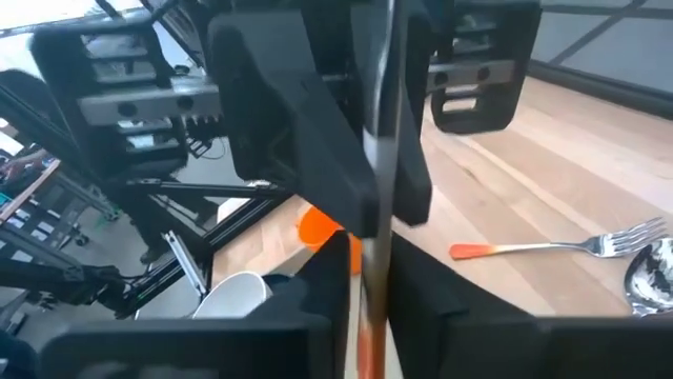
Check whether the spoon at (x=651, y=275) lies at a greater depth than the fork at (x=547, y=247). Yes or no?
no

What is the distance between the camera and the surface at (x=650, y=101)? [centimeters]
Roughly 40.5 cm from the viewpoint.

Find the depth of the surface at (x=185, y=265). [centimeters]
70.2 cm from the camera.

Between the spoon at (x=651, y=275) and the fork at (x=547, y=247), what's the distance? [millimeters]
About 91 mm, straight-line.

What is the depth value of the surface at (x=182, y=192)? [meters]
Maybe 0.685 m.

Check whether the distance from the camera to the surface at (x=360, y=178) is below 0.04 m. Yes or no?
no

